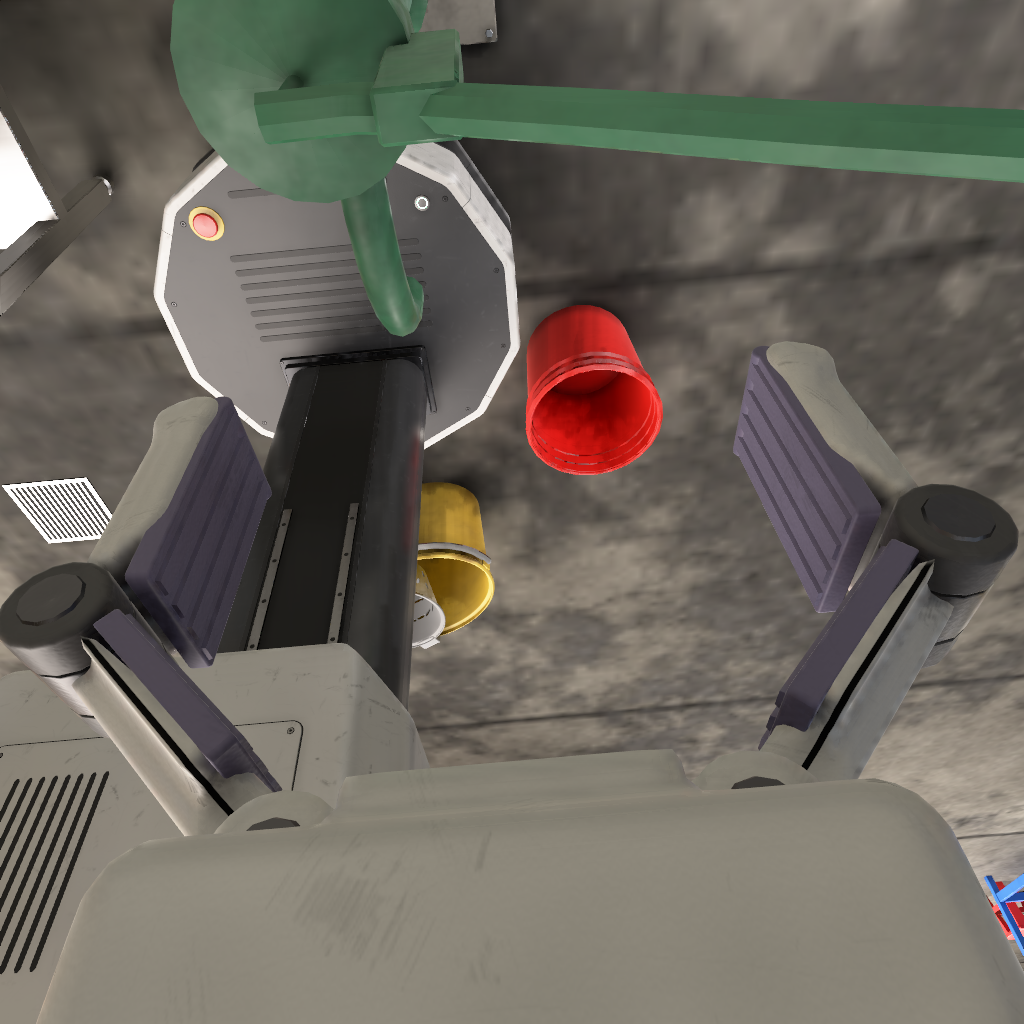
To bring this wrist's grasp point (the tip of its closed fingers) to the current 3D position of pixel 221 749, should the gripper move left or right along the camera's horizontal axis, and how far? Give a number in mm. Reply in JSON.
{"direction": "left", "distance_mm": 29}

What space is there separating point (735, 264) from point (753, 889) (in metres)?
1.425

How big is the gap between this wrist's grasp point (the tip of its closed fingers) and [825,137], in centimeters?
19.5

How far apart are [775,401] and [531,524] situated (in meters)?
1.672

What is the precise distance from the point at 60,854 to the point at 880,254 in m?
1.510

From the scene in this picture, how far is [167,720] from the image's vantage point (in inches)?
3.12

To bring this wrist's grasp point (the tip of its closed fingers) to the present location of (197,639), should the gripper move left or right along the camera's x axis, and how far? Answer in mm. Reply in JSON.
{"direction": "left", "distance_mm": 46}

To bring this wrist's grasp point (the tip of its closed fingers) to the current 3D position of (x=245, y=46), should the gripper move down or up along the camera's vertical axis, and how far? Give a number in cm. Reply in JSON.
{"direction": "up", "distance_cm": 22.5}

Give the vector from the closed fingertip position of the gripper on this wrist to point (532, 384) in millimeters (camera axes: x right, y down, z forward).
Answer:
(41, -220, 1141)

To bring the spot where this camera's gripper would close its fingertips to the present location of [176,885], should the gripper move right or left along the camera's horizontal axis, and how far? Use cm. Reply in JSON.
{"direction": "left", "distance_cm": 2.3}

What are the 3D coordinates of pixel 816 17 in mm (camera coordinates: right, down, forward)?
(466, -756, 1044)

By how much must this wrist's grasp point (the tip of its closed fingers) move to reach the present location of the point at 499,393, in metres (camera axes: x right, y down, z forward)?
(-0.024, -0.241, 1.359)

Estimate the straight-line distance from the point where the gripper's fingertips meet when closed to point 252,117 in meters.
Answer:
0.347

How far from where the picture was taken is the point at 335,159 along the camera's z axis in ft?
1.308

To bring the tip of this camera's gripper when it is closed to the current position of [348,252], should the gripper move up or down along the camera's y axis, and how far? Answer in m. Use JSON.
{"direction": "up", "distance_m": 0.363}

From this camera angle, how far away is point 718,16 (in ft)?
3.401

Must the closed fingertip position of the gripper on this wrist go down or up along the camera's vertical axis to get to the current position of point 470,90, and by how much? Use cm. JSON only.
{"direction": "up", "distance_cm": 16.5}

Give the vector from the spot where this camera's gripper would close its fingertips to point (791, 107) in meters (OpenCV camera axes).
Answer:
(0.104, -0.128, 0.112)

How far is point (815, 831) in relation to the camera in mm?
52

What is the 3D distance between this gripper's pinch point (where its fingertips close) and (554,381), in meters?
1.074
